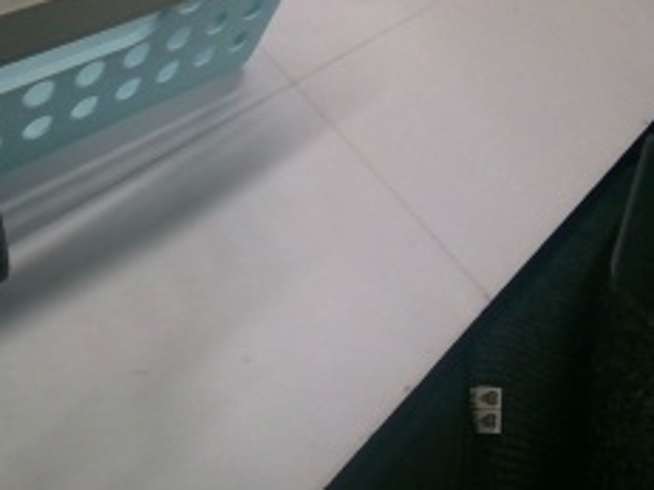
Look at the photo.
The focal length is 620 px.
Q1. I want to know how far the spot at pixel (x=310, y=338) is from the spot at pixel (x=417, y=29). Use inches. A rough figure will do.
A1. 6 inches

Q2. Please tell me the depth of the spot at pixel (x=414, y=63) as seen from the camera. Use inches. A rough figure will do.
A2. 10 inches

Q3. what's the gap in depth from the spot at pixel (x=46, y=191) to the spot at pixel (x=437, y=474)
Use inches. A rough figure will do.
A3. 4 inches

